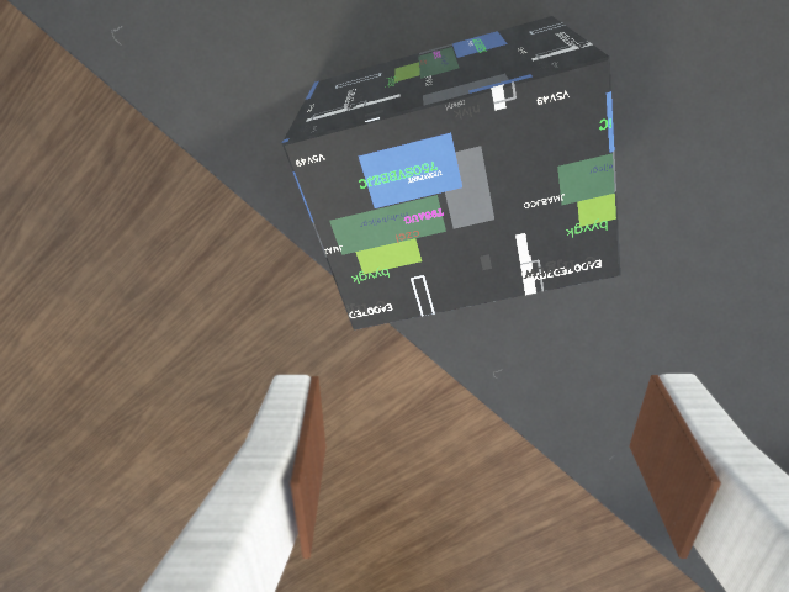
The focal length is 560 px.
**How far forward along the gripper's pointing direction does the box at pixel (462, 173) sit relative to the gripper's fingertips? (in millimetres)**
95 mm.

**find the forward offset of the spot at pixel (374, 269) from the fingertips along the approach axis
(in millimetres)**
96 mm.

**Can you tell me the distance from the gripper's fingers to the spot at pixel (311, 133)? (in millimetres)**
111 mm.

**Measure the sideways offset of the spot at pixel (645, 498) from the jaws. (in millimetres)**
Right: 163 mm.

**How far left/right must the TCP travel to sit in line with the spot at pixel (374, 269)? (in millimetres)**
Left: 26 mm.

